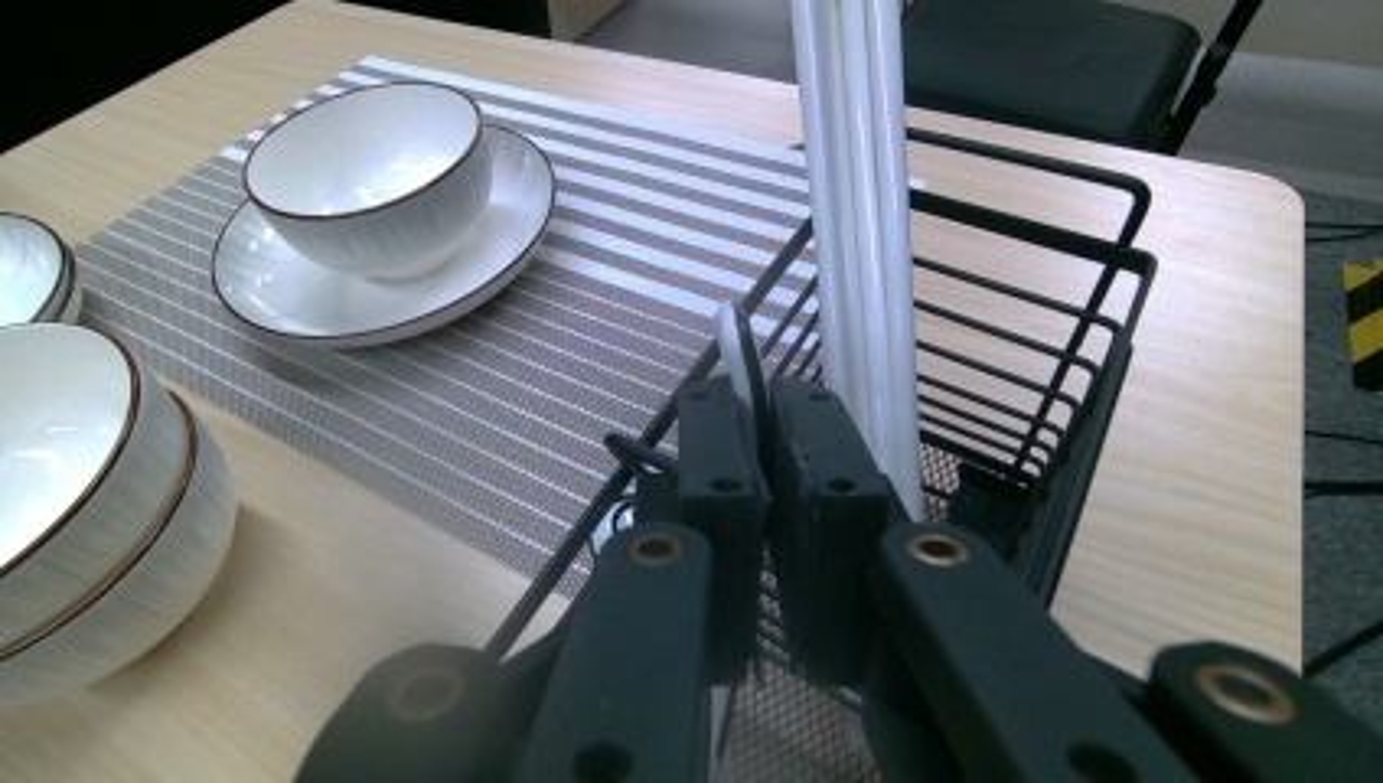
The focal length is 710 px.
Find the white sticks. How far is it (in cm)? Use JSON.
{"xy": [849, 197], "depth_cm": 17.5}
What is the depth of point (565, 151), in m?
0.456
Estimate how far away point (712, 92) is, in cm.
49.1
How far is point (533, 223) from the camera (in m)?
0.381
